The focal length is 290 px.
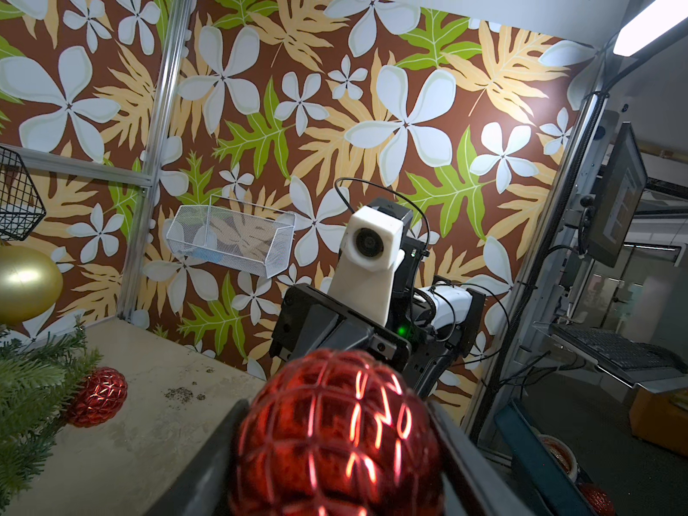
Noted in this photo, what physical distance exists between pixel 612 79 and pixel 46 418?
97.8 cm

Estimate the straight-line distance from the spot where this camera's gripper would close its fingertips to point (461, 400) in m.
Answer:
0.766

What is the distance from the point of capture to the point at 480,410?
70.7cm

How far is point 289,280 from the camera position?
0.795m

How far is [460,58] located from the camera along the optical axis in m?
0.665

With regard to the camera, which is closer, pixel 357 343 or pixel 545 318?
pixel 357 343

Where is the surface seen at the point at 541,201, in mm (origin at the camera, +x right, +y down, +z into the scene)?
(451, -122, 672)

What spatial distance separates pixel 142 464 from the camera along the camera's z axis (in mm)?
466

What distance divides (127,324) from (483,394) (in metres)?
0.965

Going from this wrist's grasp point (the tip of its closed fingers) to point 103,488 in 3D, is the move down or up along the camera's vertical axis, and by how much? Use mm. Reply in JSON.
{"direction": "down", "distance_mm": 267}

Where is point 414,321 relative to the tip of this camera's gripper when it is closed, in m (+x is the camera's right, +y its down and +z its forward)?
(0.083, 0.019, 0.240)

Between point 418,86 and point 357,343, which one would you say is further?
point 418,86

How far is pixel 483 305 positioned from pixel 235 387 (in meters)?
0.589

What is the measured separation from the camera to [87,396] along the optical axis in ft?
0.932

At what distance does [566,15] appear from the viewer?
625mm

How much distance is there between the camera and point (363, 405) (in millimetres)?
66

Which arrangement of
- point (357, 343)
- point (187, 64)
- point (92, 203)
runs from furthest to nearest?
point (187, 64), point (92, 203), point (357, 343)

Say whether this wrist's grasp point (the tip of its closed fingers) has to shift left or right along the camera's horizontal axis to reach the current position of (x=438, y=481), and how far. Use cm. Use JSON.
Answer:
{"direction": "right", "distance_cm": 2.3}

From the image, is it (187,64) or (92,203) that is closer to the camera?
(92,203)

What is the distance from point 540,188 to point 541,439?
0.504 m

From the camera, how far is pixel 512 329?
0.676 m

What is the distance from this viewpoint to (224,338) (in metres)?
0.852

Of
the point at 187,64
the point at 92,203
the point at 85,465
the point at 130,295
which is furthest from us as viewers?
the point at 130,295

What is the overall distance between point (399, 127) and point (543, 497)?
790 millimetres

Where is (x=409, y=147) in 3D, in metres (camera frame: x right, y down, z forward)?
(0.157, -0.251, 0.702)

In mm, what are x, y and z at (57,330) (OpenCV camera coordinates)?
(-713, 168, 701)

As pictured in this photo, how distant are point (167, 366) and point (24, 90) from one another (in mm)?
585
